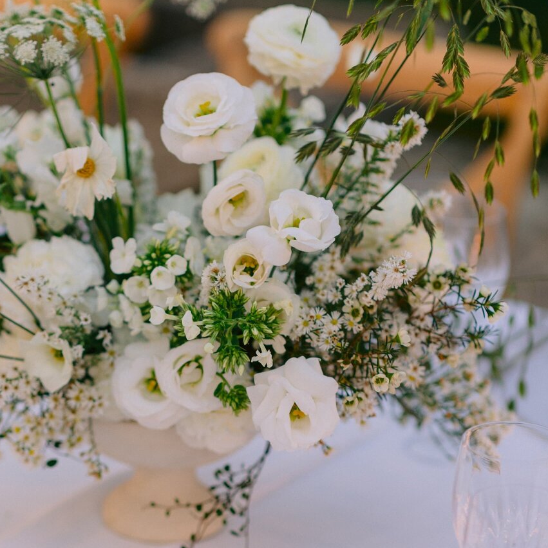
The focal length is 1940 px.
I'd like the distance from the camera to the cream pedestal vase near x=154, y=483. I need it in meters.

Around 1.497 m

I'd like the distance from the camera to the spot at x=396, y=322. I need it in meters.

Around 1.360 m

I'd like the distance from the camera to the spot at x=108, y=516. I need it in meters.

Around 1.522 m

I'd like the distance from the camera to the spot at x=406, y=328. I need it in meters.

Around 1.361 m

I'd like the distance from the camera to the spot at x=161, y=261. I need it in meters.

Around 1.322 m

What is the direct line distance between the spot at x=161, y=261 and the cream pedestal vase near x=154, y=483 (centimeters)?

Around 23.5 cm

